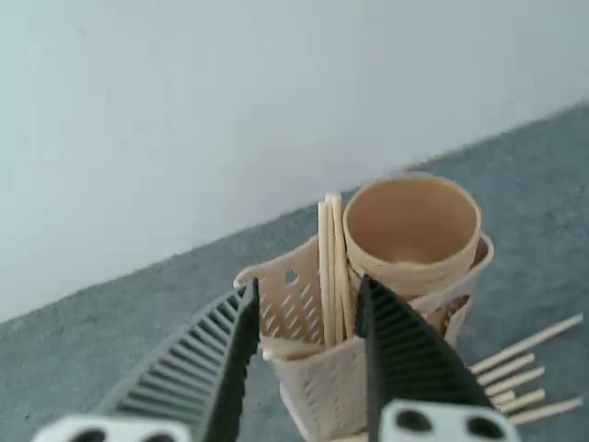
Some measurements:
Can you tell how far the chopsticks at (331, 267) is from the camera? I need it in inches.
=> Roughly 10.2in from the viewpoint.
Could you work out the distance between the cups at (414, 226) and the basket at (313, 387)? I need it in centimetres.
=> Close to 11.8cm.
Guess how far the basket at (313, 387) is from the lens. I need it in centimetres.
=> I'd say 23.2cm.
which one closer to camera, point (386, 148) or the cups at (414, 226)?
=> the cups at (414, 226)
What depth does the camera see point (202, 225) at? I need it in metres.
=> 0.473m.
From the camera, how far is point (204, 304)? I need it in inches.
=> About 17.0in from the camera.
